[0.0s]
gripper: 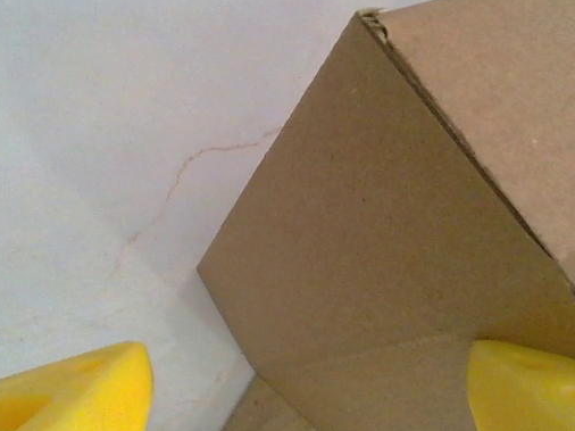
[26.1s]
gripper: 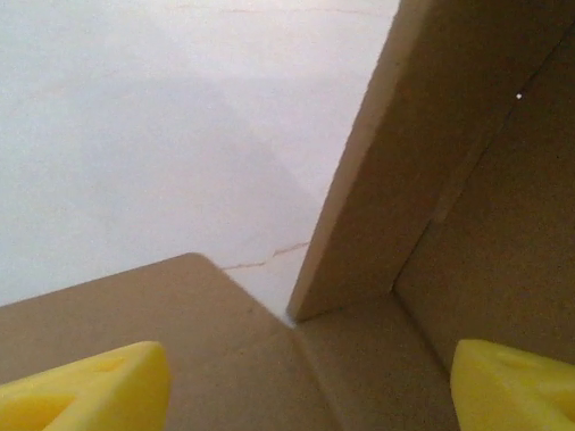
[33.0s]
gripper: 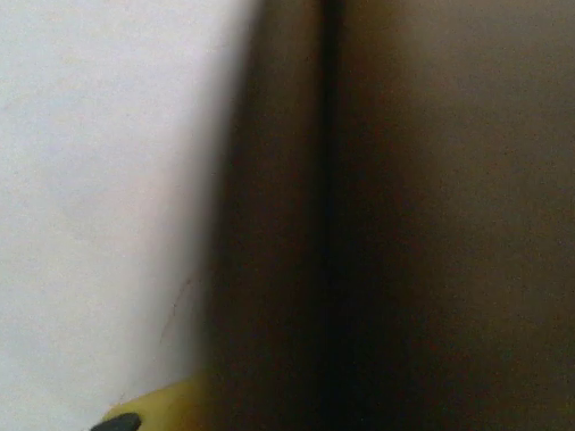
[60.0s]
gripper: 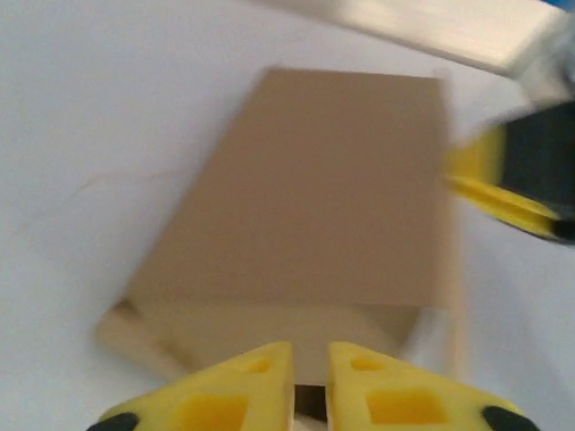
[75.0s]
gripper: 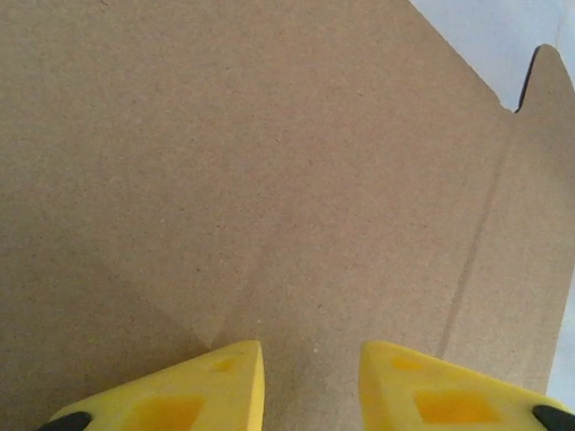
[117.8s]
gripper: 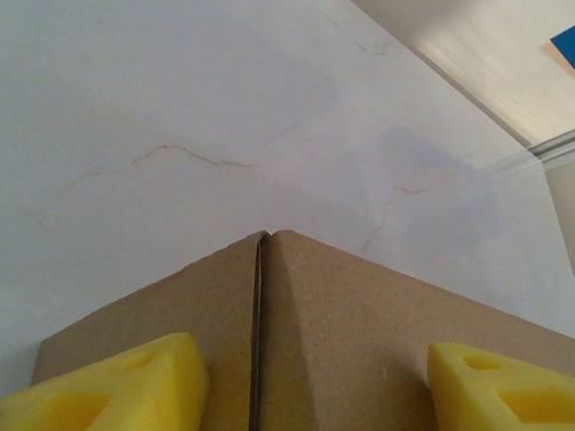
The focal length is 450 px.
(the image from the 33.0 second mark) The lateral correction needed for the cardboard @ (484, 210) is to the right.
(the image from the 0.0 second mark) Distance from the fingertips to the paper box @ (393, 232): 33 mm.
